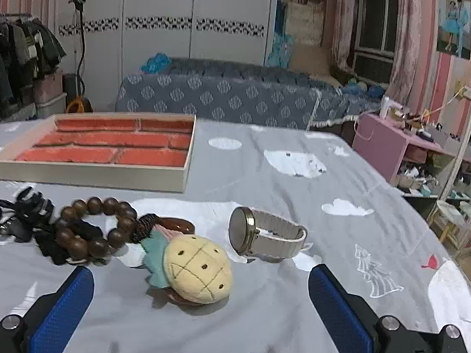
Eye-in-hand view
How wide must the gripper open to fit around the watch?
7.7 cm.

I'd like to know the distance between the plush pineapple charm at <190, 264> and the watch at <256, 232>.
8.0 cm.

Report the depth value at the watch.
23.2 cm.

